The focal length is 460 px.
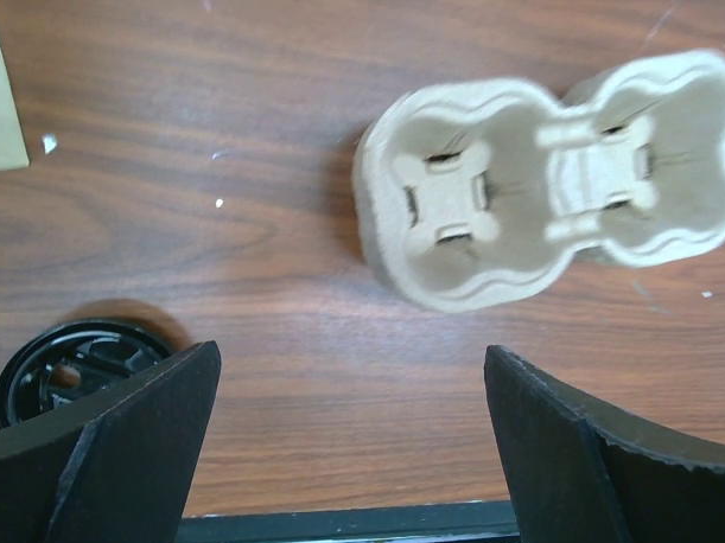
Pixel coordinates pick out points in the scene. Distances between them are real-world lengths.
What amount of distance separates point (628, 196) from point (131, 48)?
0.962 feet

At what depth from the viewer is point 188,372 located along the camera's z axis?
0.409 ft

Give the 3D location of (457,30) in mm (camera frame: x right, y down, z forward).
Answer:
(56, -143, 274)

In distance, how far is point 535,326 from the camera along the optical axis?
31.4 centimetres

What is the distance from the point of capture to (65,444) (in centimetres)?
7.5

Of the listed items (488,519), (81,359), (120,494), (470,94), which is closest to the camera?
(120,494)

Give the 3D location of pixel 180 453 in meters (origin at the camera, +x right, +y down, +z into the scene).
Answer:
(-0.047, 0.047, 0.120)

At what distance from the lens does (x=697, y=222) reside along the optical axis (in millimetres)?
254

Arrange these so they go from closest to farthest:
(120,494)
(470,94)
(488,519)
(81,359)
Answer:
1. (120,494)
2. (470,94)
3. (81,359)
4. (488,519)

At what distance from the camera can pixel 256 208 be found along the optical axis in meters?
0.267

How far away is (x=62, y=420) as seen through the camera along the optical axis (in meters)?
0.086

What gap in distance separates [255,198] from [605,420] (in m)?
0.221

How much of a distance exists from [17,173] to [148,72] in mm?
85

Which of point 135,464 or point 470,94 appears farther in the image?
point 470,94

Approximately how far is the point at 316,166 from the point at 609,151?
175mm

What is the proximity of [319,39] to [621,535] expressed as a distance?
10.41 inches

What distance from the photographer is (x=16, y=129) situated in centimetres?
23.8

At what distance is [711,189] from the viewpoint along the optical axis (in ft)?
0.836

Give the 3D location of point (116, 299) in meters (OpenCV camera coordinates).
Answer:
(-0.137, 0.016, 0.260)

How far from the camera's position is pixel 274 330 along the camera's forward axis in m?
0.280

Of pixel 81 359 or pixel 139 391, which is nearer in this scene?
pixel 139 391

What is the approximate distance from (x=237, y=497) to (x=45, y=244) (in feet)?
0.611

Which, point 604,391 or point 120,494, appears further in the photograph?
point 604,391
